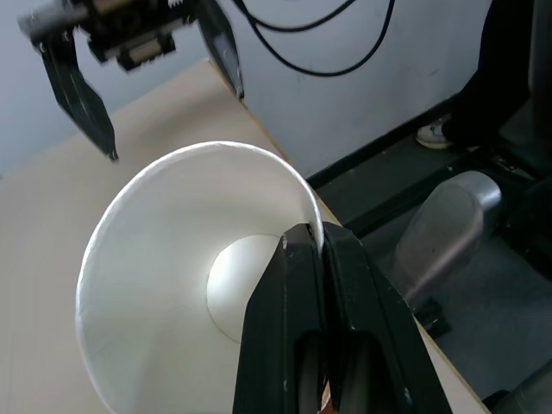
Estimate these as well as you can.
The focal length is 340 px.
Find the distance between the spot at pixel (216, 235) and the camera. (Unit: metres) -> 0.140
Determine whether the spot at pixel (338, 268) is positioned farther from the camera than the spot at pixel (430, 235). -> nope
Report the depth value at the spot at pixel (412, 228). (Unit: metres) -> 0.475
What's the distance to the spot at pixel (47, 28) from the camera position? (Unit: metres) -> 0.172
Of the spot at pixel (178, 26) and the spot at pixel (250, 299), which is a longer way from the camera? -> spot at pixel (178, 26)
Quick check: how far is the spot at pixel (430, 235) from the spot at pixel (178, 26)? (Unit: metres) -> 0.392
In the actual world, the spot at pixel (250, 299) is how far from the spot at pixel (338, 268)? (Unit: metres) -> 0.018
